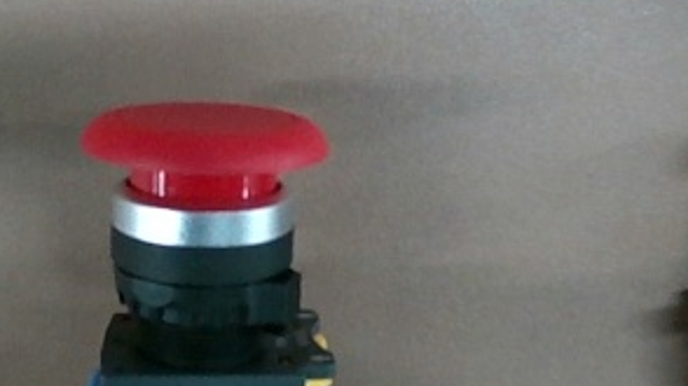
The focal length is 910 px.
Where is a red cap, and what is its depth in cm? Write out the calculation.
Location: (195, 153)
Edge pixels: (92, 156), (326, 156)
Apparent size = 326 - 92 = 234 px
Actual size: about 3.6 cm
Depth = focal length * actual size / apparent size = 910 * 3.6 / 234 = 14.0 cm
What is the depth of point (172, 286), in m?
0.136
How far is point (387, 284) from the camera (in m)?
0.183
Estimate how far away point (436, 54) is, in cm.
17.5
